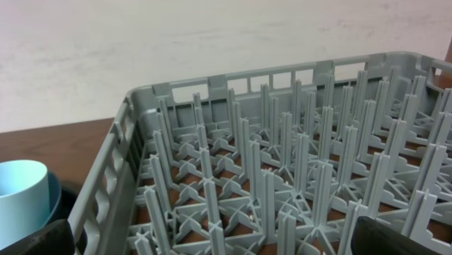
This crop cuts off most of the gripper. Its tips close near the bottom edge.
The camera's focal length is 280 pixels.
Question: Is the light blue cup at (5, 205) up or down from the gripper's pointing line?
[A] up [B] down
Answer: B

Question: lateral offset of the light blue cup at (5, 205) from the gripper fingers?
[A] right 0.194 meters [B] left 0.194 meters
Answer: B

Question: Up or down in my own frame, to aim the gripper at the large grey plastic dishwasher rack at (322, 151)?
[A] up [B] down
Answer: B

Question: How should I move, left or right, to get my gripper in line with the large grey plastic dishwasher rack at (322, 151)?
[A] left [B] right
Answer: B

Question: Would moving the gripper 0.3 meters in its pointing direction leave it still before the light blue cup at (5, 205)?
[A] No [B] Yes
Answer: A

